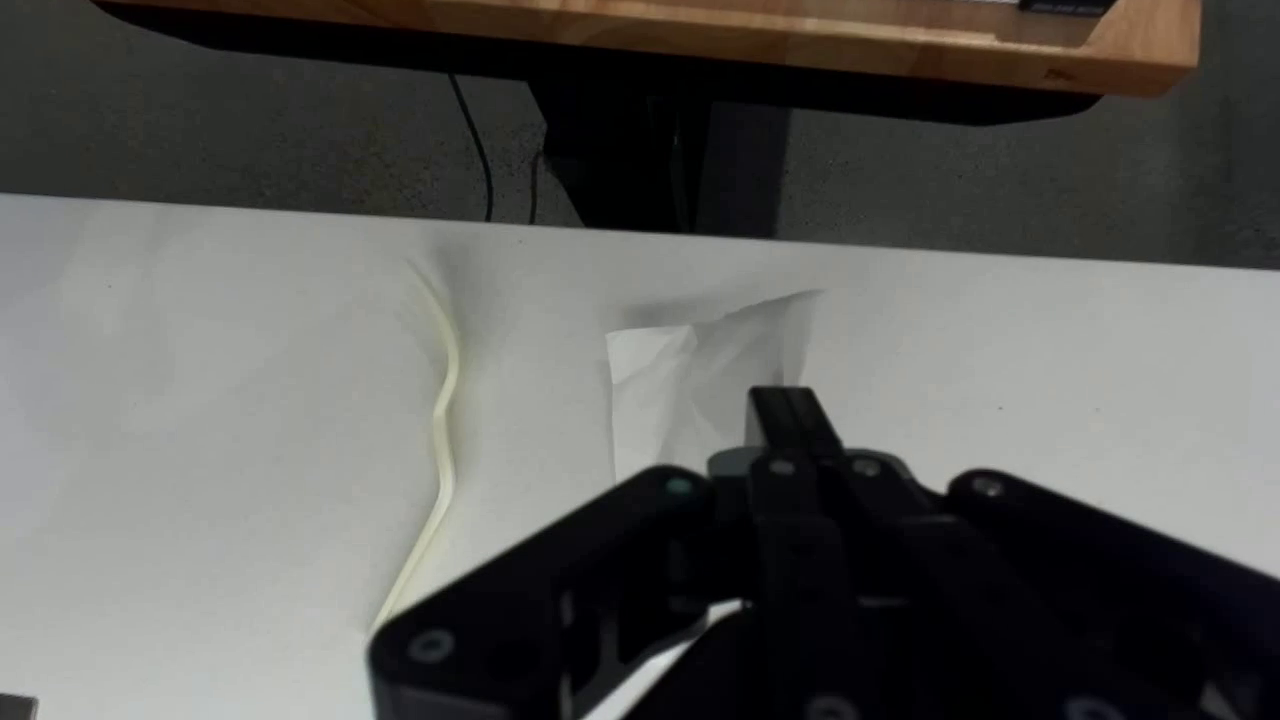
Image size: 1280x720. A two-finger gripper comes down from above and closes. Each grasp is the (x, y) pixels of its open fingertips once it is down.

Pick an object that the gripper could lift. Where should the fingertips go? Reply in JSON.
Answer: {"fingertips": [[414, 413], [490, 411]]}

